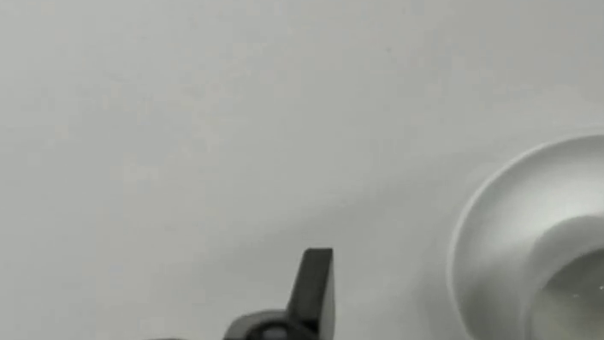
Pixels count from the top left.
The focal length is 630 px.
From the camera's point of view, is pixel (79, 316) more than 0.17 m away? Yes
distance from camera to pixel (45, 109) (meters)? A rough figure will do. 0.29 m
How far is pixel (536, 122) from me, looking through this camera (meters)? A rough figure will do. 0.24 m
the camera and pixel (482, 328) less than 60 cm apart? Yes
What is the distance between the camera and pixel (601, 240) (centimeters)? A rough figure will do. 24 cm
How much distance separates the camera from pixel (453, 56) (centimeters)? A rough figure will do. 24 cm
